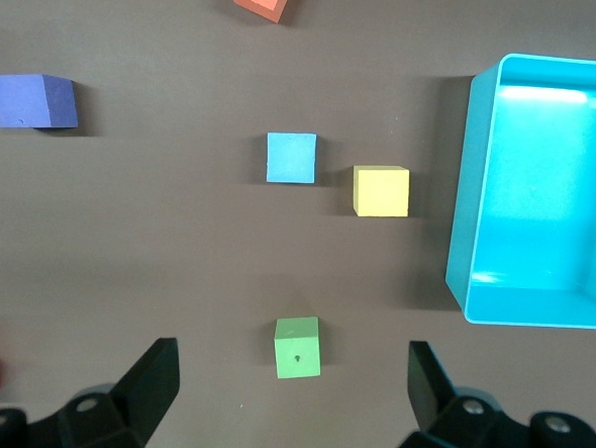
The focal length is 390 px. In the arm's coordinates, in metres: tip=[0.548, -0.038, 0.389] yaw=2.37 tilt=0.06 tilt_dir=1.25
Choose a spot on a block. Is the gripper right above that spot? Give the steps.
Block: at (382, 187)
Going straight down, the gripper lands at: (305, 202)
Gap right in the picture ~ 0.097 m
Gap up in the picture ~ 0.028 m
Picture right, in the arm's axes = (cos(yaw), sin(yaw)) = (cos(2.37), sin(2.37)) = (-0.717, 0.697)
Picture up, in the arm's axes = (-sin(yaw), cos(yaw)) = (-0.697, -0.717)
Move = gap right * picture right + gap up * picture up = 0.097 * (-0.717, 0.697) + 0.028 * (-0.697, -0.717) = (-0.089, 0.048) m
New position = tip + move = (0.548, -0.038) + (-0.089, 0.048) = (0.459, 0.010) m
Length of the move = sqrt((-0.089)**2 + 0.048**2) = 0.101 m
Lined up (within 0.02 m)? 0.101 >= 0.02, so no
